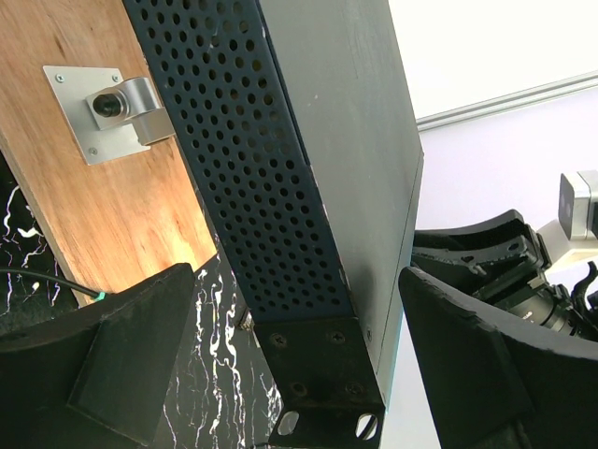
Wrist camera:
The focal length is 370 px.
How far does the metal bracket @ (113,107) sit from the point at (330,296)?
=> 34.7 centimetres
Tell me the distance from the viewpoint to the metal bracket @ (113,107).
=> 36.8 centimetres
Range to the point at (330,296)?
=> 12.6 centimetres
